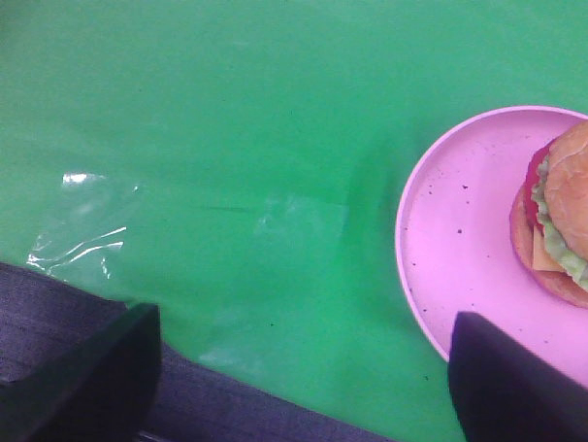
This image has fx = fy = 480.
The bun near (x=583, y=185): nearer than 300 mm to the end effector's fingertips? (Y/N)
Y
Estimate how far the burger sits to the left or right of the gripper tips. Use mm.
right 154 mm
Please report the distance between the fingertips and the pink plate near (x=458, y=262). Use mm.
254 mm
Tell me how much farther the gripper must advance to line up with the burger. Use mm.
166 mm
